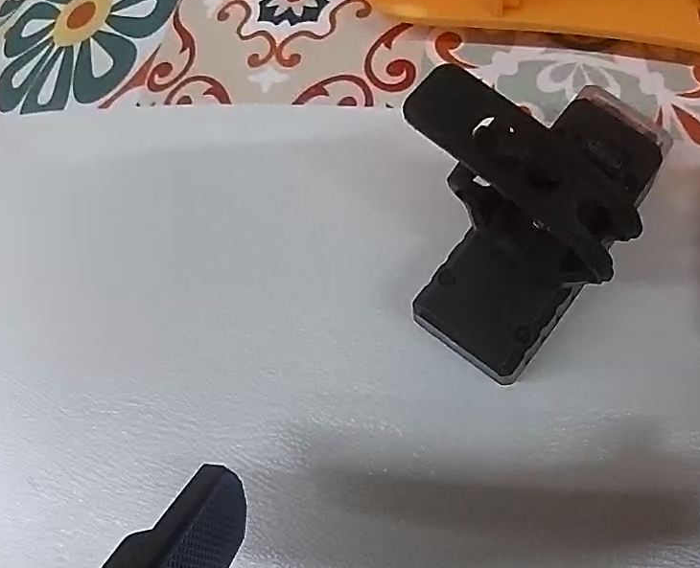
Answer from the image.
distance camera to point [182, 16]:
18.7 centimetres
3D distance between point [539, 212] and point [182, 16]:
15.2 centimetres
true distance point [114, 20] to point [660, 30]:
18.7 centimetres
lens-to-point [114, 20] distance:
19.6 centimetres
depth reading for point [660, 30]:
13.4 centimetres
more remote of point [467, 247] and point [346, 124]:
point [346, 124]
